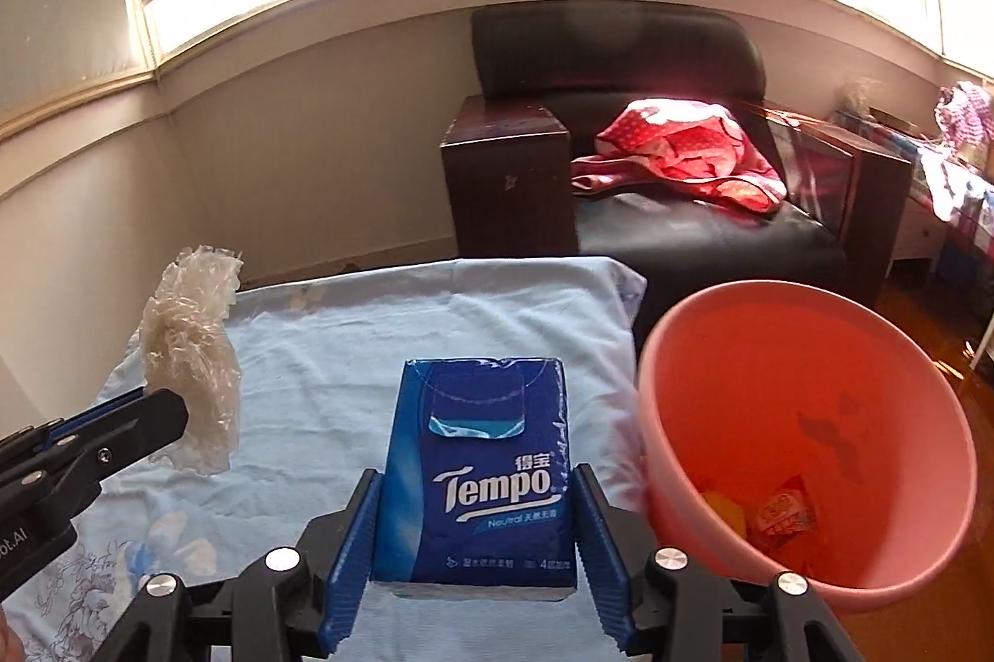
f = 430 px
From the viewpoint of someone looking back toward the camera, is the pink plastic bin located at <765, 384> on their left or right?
left
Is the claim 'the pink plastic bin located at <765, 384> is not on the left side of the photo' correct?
yes
